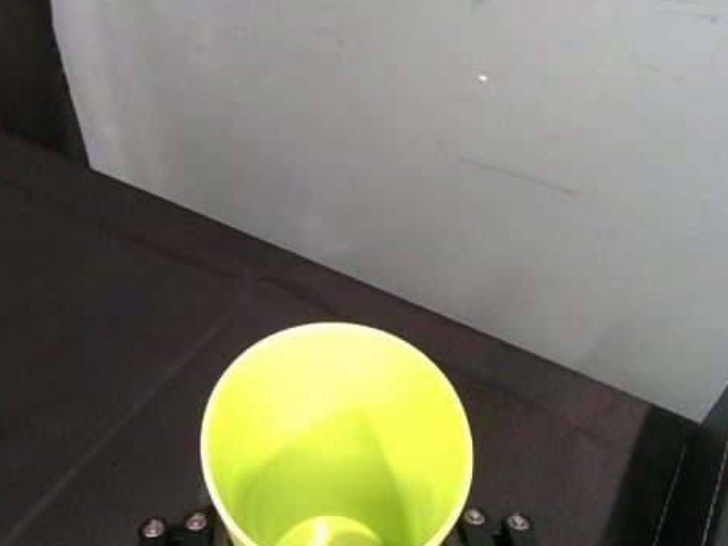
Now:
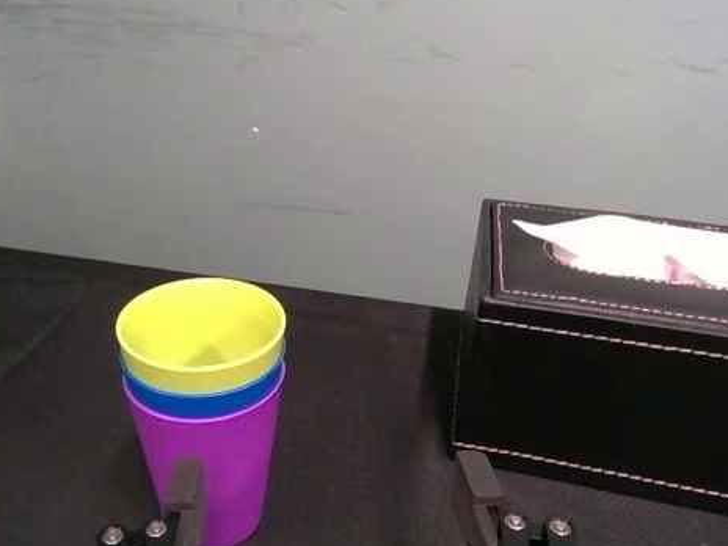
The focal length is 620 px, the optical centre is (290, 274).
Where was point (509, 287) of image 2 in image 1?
out of view
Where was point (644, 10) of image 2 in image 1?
out of view
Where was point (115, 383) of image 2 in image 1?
hidden
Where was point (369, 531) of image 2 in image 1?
out of view
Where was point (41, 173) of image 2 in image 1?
[246, 87]
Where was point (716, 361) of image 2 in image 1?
out of view
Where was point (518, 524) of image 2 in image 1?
on the gripper
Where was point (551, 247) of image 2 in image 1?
out of view
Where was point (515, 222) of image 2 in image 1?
out of view
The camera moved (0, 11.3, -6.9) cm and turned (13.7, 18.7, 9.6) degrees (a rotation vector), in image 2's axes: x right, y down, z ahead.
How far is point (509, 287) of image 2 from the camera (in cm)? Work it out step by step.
Match in image 1: out of view, so can't triangulate
Estimated depth: about 27.5 cm
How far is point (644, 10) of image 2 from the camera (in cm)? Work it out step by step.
Match in image 1: out of view, so can't triangulate
Estimated depth: about 54.3 cm
